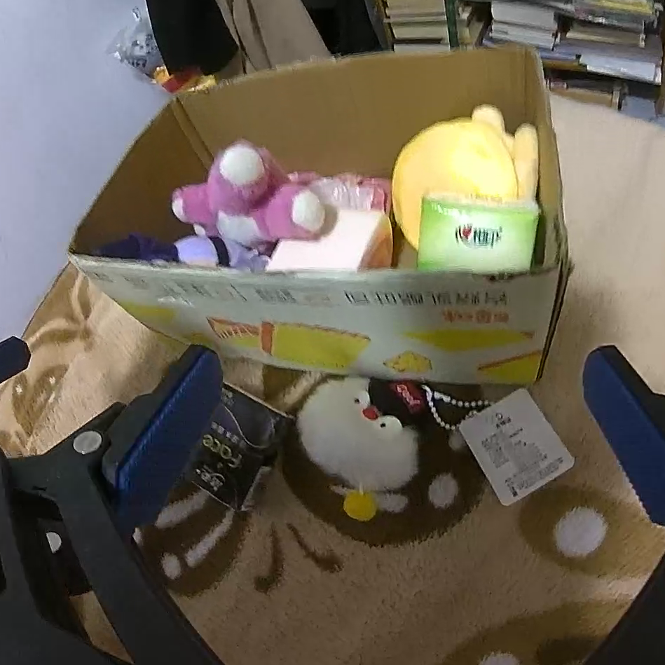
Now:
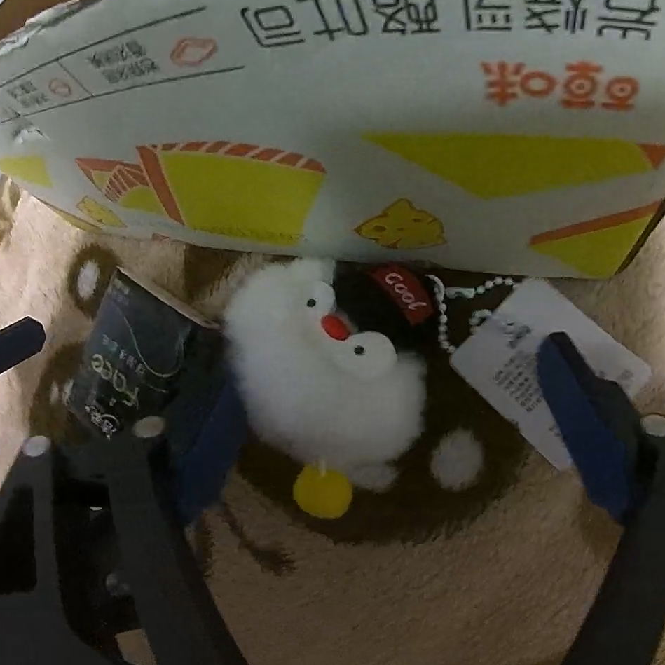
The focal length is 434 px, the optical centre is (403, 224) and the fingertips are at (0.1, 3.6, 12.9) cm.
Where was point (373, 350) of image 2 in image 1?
[390, 425]
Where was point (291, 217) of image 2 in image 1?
[347, 357]
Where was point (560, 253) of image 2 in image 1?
[496, 373]
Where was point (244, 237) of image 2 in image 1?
[311, 364]
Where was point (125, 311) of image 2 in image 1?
[231, 409]
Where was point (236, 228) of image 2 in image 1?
[308, 359]
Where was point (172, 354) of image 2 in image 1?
[265, 434]
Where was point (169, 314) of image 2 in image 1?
[263, 410]
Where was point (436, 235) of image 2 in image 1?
[426, 366]
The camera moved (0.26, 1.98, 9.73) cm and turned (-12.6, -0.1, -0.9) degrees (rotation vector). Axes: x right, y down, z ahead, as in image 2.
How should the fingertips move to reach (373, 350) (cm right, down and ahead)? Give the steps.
Same point in image 1: (390, 425)
Lens distortion: too large to triangulate
Estimated depth ≈ 11.4 cm
Right of the camera = (x - centre x) · depth / focal length = (373 - 403) · 11.4 / 434 = -0.8 cm
Down from the camera = (y - centre y) · depth / focal length = (350 - 224) · 11.4 / 434 = 3.3 cm
From the fingertips = (right, down, depth) - fingertips = (-0.8, 3.3, 11.4) - (0.1, 3.6, 12.9) = (-0.9, -0.3, -1.5) cm
Between the fingers? yes
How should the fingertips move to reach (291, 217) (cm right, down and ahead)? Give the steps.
Same point in image 1: (347, 357)
Lens distortion: small
Without the rotation = (347, 357) rotated by (12.6, 0.1, 0.9) degrees = (349, 257)
Disparity in x = 349 - 291 = 58 px
Pixels from centre = 349 - 403 = -54 px
Depth = (focal length · move right - pixels from centre · move ahead) / disparity = (434 · 0.26 - (-54) · 9.73) / 58 = (112.84 - (-525.42)) / 58 = 638.26 / 58 = 11.0 cm
Right of the camera = (x - centre x) · depth / focal length = (291 - 403) · 11.0 / 434 = -2.8 cm
Down from the camera = (y - centre y) · depth / focal length = (217 - 224) · 11.0 / 434 = -0.2 cm
From the fingertips = (right, down, depth) - fingertips = (-2.8, -0.2, 11.0) - (0.1, 3.6, 12.9) = (-2.9, -3.8, -1.9) cm
Between the fingers? no
